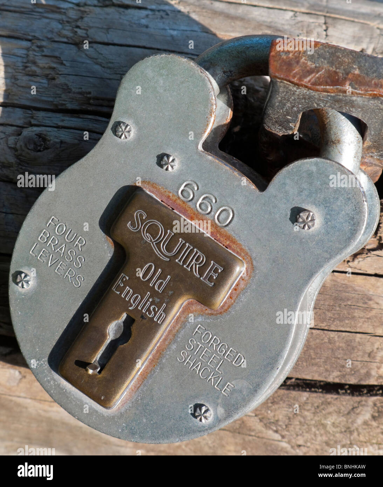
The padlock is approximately 6.3 cm in width.
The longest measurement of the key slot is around 1.5 cm.
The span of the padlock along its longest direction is 9.1 cm.
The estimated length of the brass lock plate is 4.3 cm.
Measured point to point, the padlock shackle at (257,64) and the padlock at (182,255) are 4.3 cm apart.
